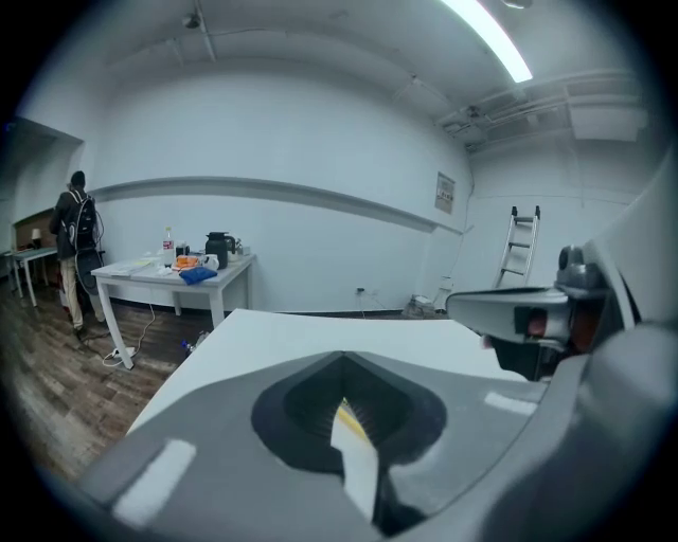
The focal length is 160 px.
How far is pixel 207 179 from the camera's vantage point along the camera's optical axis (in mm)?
1190

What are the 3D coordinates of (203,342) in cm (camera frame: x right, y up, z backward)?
(-31.1, -16.2, -27.9)

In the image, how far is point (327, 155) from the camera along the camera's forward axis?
1.420 m

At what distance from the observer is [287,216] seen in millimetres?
1548

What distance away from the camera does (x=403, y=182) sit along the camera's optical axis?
1701 mm

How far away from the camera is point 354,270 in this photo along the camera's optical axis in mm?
1918

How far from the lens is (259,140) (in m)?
1.199

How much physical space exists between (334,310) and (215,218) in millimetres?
1695

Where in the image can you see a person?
(65, 216)

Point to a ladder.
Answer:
(520, 245)

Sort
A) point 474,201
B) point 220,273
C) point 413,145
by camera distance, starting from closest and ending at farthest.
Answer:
point 220,273 → point 413,145 → point 474,201

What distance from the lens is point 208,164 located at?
111.7 centimetres

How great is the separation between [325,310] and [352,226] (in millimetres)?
1068

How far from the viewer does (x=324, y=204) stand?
5.331 feet

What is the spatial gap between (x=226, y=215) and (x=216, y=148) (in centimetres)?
69.7

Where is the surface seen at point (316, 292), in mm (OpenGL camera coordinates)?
(-289, -251, -1844)

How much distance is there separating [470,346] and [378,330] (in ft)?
1.008

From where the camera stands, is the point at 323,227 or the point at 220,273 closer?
the point at 220,273

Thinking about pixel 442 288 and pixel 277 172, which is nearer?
pixel 277 172
